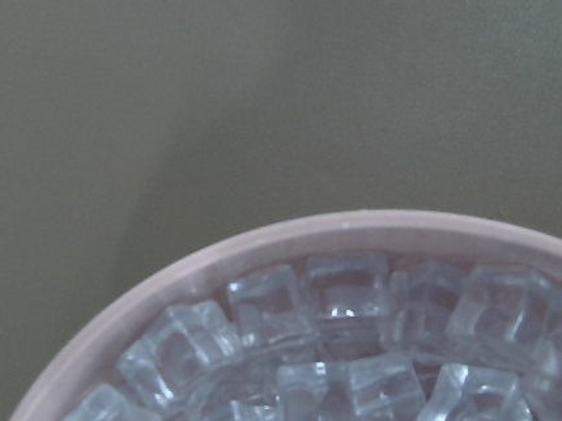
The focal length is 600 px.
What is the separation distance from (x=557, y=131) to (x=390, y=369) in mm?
111

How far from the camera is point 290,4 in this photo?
0.757ft

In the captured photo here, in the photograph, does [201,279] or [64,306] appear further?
[64,306]

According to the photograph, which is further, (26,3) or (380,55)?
(26,3)

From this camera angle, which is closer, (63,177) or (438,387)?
(438,387)

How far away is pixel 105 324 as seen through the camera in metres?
0.14

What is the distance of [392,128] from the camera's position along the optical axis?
22.5 centimetres

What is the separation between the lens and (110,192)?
0.788 feet

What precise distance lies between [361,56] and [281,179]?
2.17 inches

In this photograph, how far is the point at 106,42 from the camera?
241 mm

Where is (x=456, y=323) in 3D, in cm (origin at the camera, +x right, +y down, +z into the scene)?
(4.7, 3.0, 16.0)

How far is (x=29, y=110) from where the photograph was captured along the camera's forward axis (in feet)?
0.81

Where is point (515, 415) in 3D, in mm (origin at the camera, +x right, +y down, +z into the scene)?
(61, 53, 157)

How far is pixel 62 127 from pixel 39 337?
0.09 meters

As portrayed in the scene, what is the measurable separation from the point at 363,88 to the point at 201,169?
0.07 meters

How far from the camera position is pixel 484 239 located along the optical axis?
133 mm

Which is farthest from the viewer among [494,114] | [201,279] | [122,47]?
[122,47]

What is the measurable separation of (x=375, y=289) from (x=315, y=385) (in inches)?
1.24

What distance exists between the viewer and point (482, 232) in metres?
0.13

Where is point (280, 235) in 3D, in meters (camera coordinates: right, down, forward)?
(0.000, 0.006, 0.138)

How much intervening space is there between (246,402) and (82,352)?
0.05 meters

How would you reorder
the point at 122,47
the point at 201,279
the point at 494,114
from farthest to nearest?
the point at 122,47, the point at 494,114, the point at 201,279

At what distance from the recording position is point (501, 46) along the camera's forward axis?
8.64 inches
